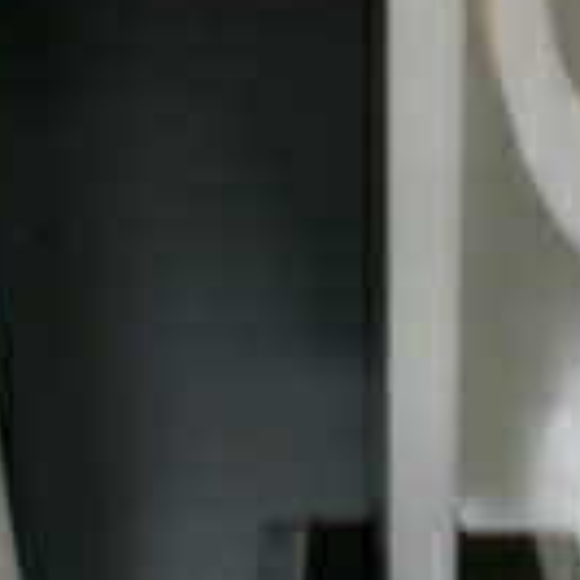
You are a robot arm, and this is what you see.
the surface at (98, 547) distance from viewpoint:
4.6 inches
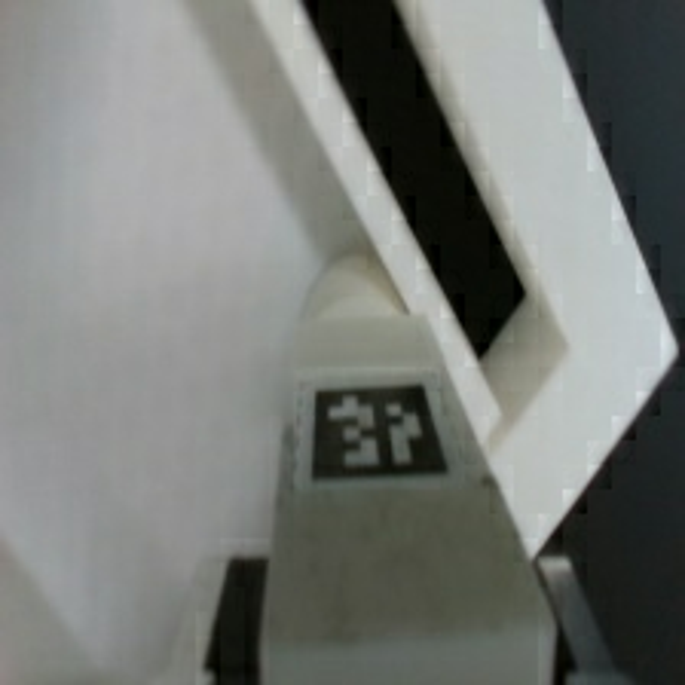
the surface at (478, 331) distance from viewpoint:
5.7 inches
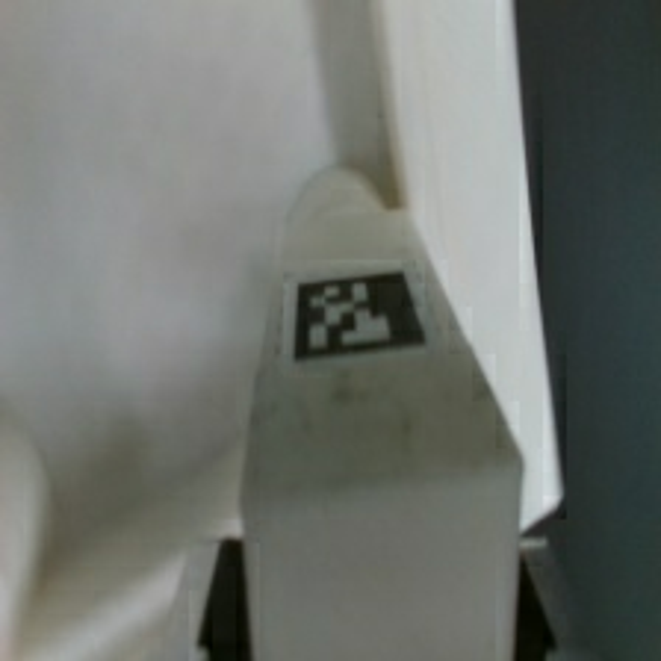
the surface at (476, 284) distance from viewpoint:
4.6 inches
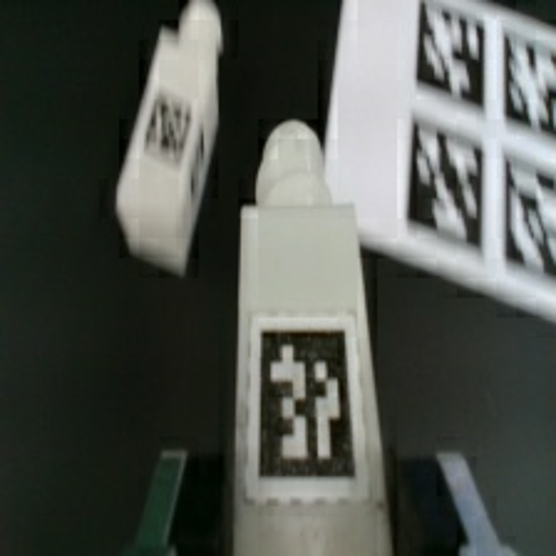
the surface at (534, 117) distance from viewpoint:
10.4 inches
